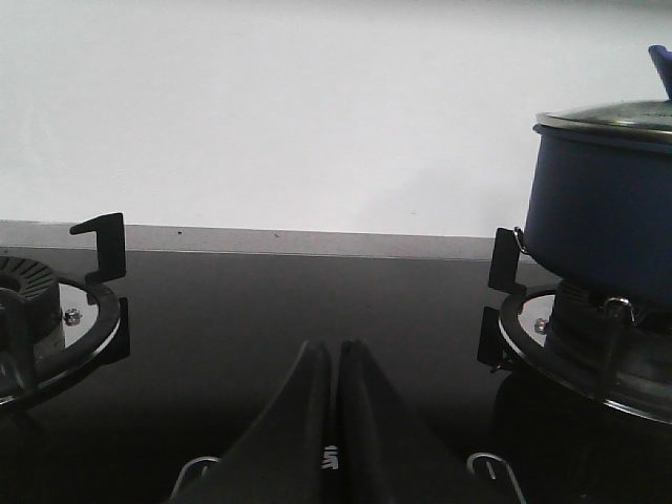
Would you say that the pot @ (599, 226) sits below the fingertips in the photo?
No.
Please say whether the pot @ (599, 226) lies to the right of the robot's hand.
Yes.
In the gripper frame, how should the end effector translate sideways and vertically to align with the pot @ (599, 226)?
Right by 14.5 centimeters, then down by 2.5 centimeters.
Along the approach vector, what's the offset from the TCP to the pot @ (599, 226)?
16.7 centimeters.
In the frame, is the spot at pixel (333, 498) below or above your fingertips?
Below.
